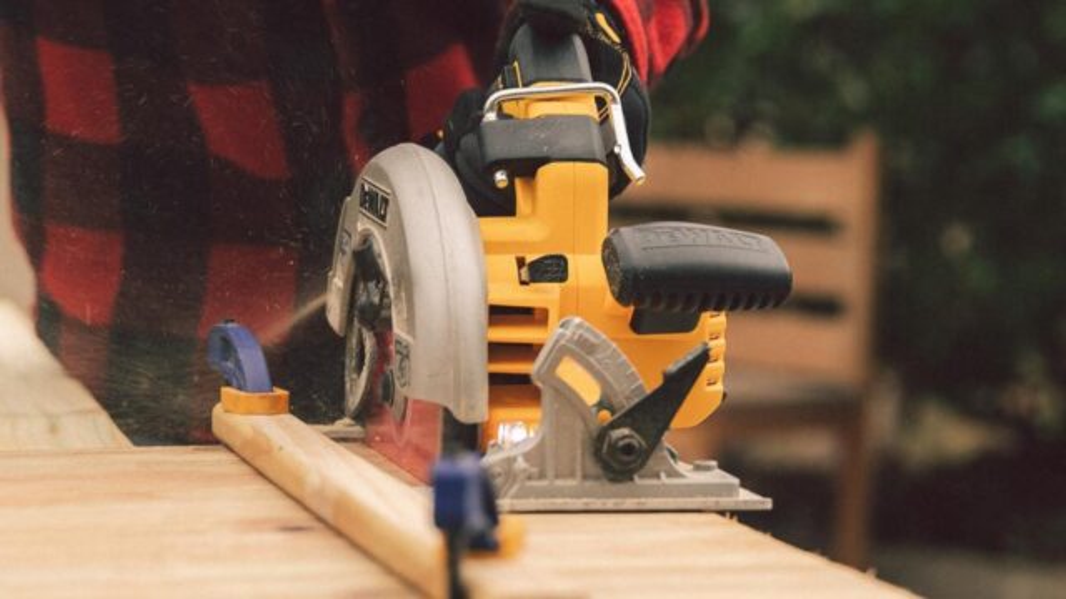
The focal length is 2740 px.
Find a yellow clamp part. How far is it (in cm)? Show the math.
Location: (254, 401)
Edge pixels: (219, 398), (287, 403)
Size in the image = sqrt((287 - 219)^2 + (403 - 398)^2) = 68 px
Actual size ≈ 4.2 cm
Distance = focal length * actual size / size in the image = 2740 * 4.2 / 68 = 169.2 cm
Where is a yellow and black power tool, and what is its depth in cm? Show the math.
Location: (533, 282)
Edge pixels: (333, 262), (777, 305)
Size in the image = sqrt((777 - 333)^2 + (305 - 262)^2) = 446 px
Actual size ≈ 24.3 cm
Distance = focal length * actual size / size in the image = 2740 * 24.3 / 446 = 149.3 cm
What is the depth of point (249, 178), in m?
1.850
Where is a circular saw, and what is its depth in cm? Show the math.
Location: (410, 297)
Edge pixels: (400, 147), (427, 450)
Size in the image = sqrt((427 - 400)^2 + (450 - 147)^2) = 304 px
Actual size ≈ 16.6 cm
Distance = focal length * actual size / size in the image = 2740 * 16.6 / 304 = 149.6 cm
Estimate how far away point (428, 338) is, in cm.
145.2
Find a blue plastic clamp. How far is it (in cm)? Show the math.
Location: (465, 501)
Edge pixels: (450, 456), (483, 549)
Size in the image = sqrt((483 - 450)^2 + (549 - 456)^2) = 99 px
Actual size ≈ 4.3 cm
Distance = focal length * actual size / size in the image = 2740 * 4.3 / 99 = 119.0 cm
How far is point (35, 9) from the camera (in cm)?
189.2
